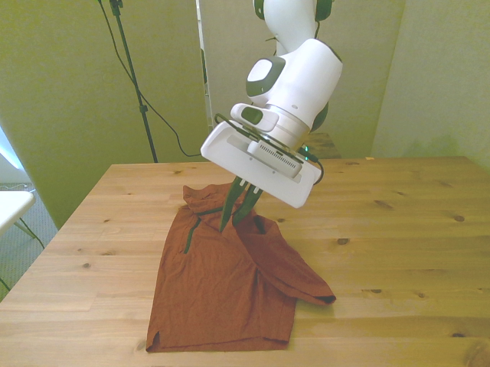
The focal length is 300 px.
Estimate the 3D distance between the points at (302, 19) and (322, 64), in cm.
23.1
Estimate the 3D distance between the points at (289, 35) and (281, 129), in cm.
30.6
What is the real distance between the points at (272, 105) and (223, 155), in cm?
11.5
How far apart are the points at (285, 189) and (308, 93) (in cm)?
16.1
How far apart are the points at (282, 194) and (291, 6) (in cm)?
40.0
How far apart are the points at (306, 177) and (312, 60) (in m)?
0.188
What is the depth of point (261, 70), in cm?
52.6
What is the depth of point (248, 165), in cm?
49.5
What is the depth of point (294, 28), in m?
0.639
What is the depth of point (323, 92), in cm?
47.2
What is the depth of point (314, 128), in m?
0.598
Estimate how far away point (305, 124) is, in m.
0.483
